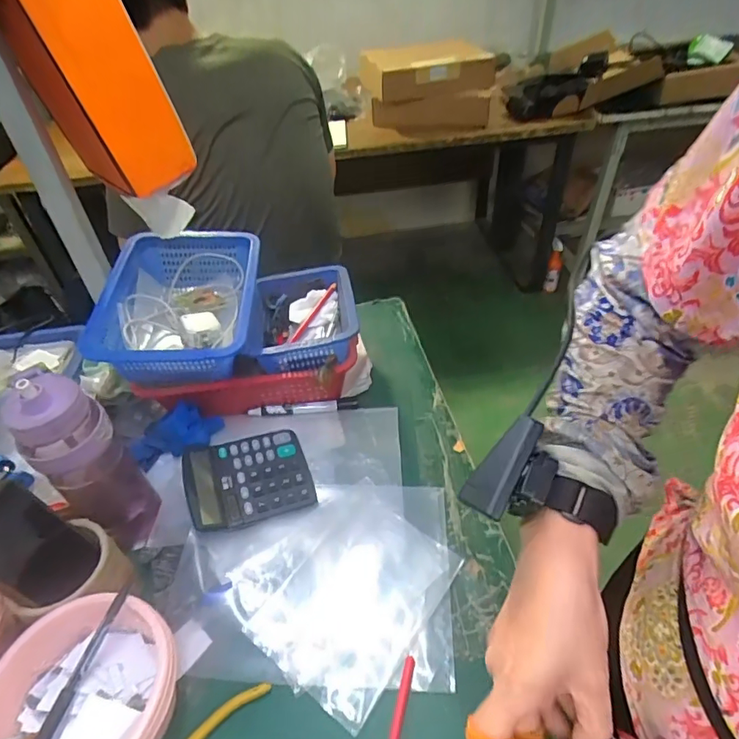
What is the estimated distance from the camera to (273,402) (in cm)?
73.2

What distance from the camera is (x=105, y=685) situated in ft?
1.411

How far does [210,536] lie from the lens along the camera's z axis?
1.866ft

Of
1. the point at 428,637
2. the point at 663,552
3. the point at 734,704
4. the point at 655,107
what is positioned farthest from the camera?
the point at 655,107

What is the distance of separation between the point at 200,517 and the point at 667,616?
453 mm

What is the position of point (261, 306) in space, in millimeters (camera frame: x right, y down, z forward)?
(-174, -102, 806)

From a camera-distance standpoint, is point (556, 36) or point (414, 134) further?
point (556, 36)

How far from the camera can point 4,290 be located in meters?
2.150

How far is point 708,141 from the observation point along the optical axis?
271 millimetres

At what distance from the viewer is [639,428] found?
1.078 ft

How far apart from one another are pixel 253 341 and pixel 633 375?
0.561m

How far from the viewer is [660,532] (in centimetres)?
40.4

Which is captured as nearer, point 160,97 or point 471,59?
point 160,97

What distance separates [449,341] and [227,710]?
163.8 cm

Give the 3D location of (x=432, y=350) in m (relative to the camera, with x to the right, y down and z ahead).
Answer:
(0.248, -0.076, 1.953)

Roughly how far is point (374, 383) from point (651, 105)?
1.583 metres

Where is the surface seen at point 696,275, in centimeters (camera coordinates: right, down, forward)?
(17.7, -5.1, 27.2)

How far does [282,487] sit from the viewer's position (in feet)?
2.032

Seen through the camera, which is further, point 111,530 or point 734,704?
point 111,530

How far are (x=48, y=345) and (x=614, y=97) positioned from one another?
72.92 inches

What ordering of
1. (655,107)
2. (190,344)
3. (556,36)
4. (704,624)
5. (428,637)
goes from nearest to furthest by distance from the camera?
(704,624) < (428,637) < (190,344) < (655,107) < (556,36)

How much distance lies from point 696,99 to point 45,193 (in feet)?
6.382

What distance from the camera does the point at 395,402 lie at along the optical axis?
745mm
